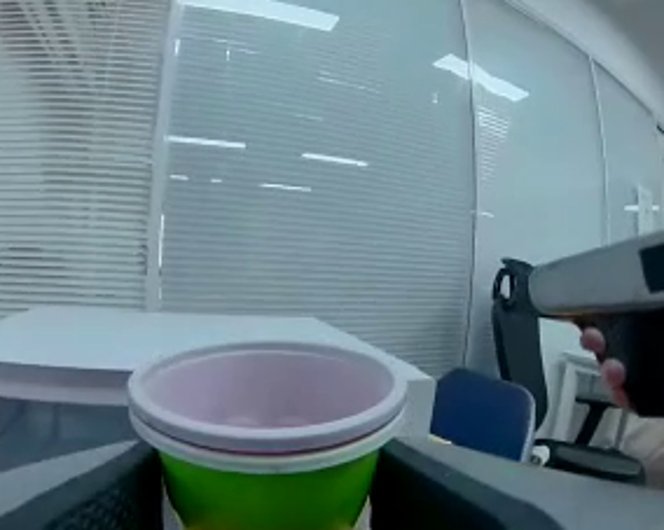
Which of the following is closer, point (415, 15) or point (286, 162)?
point (286, 162)

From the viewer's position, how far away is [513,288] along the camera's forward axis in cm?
126.4

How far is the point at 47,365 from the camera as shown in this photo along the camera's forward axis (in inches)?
8.26

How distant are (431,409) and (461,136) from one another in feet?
4.329

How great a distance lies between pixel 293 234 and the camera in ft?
3.482

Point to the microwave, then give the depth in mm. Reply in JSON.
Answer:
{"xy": [78, 367], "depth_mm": 219}

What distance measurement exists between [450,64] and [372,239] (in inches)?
33.32

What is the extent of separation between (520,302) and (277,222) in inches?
36.38

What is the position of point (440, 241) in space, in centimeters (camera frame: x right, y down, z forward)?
(40.6, -8.7, 131.8)

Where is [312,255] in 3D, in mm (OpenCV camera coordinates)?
(-60, -29, 1090)

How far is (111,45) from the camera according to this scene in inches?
31.97

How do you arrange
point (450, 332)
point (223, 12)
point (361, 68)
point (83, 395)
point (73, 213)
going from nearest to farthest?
1. point (83, 395)
2. point (73, 213)
3. point (223, 12)
4. point (361, 68)
5. point (450, 332)

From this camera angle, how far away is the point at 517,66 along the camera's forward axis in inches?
61.84

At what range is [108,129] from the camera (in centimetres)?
82.4

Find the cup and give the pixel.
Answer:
[267,496]

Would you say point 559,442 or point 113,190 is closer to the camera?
point 113,190

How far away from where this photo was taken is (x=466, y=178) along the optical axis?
54.34 inches

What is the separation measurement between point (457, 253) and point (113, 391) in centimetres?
130.7

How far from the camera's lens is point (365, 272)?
1.175m
